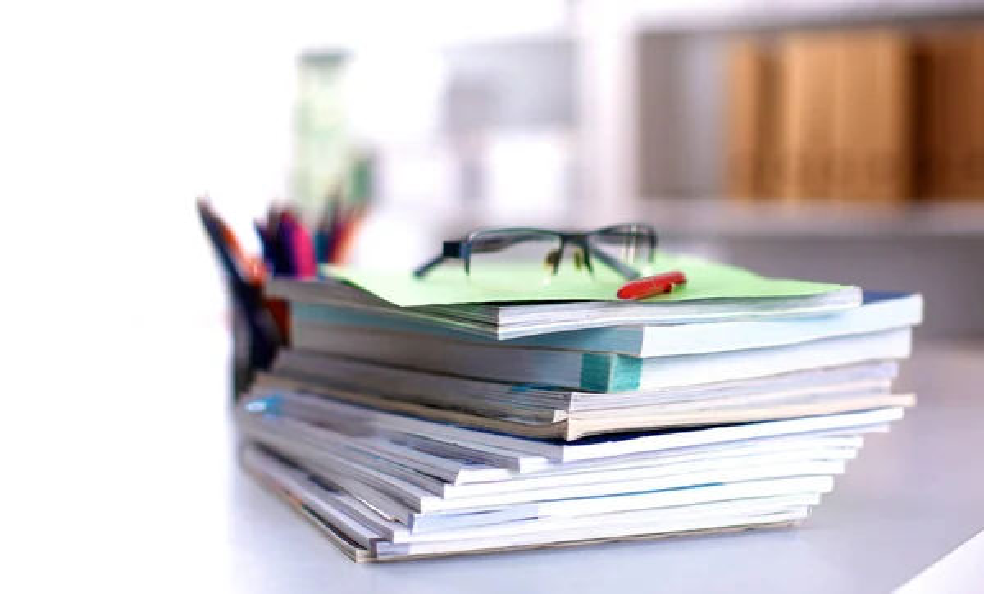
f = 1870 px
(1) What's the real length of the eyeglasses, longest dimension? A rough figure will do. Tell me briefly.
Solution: Somewhere around 6 in.
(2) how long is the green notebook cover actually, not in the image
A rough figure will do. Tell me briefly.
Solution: Maybe 11 in.
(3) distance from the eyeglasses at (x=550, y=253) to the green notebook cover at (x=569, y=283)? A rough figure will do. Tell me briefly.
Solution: Roughly 3 in in a straight line.
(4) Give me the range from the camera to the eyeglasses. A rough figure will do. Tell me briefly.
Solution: I'd say 43 in.
